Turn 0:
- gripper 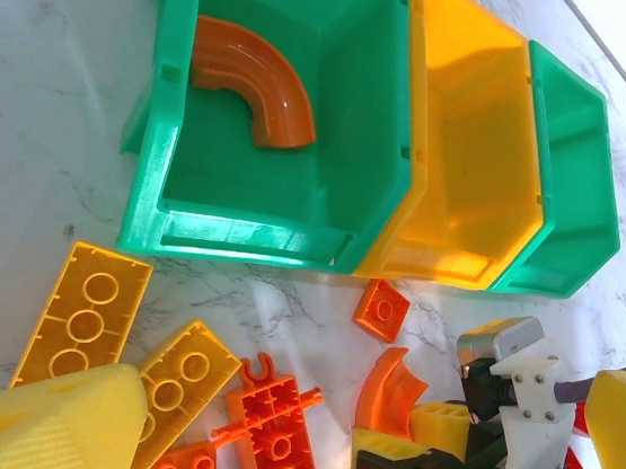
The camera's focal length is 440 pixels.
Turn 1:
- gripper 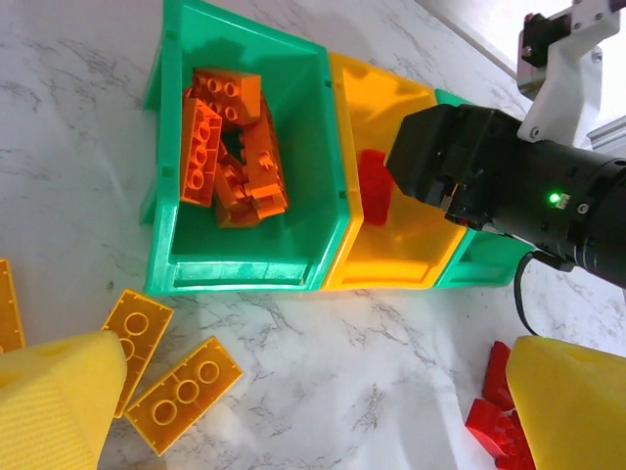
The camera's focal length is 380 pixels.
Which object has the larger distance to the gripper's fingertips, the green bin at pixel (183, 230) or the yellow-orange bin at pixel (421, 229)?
The yellow-orange bin.
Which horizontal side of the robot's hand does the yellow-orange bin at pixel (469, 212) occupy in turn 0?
Right.
